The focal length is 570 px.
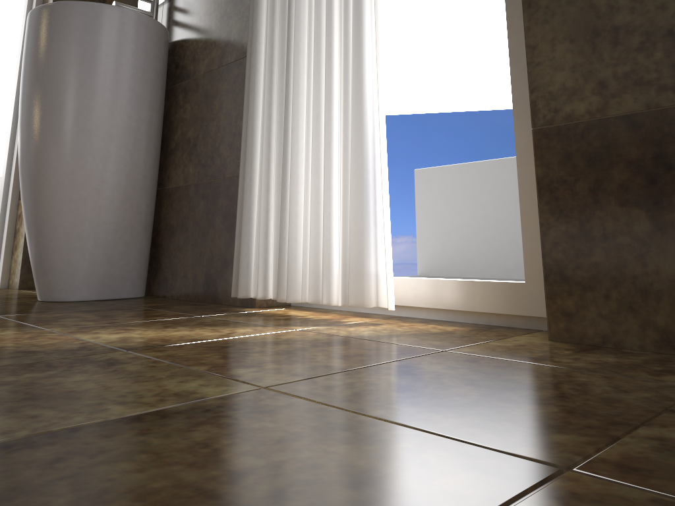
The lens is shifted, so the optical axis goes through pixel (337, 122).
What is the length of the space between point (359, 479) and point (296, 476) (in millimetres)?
41

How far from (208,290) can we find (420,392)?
1174mm

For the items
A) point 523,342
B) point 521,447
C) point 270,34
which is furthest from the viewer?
point 270,34

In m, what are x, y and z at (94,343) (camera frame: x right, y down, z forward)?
(-0.39, 0.35, 0.91)

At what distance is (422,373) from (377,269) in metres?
0.52

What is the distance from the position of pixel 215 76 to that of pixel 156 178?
1.32 ft

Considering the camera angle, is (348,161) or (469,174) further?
(469,174)

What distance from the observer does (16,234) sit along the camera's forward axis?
2.35 meters

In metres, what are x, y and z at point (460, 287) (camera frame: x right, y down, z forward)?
(0.25, 0.34, 1.18)

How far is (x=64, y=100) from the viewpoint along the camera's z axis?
1697 millimetres

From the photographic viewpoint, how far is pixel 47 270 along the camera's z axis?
1.68 m

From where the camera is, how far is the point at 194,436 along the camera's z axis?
0.45 metres

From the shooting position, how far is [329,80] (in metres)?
1.36

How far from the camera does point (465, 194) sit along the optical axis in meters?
4.07

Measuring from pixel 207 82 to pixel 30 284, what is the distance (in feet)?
3.91

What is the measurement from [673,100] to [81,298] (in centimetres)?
162

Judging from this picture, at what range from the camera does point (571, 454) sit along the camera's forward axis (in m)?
0.41

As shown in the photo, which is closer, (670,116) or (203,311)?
(670,116)

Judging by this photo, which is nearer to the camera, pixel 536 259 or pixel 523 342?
pixel 523 342

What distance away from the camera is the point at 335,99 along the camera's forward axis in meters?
1.36

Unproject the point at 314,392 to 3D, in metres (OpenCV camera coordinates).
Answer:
(-0.02, 0.28, 0.59)

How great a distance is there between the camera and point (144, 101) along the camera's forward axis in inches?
71.8

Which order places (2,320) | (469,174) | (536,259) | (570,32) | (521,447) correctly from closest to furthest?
(521,447), (570,32), (536,259), (2,320), (469,174)
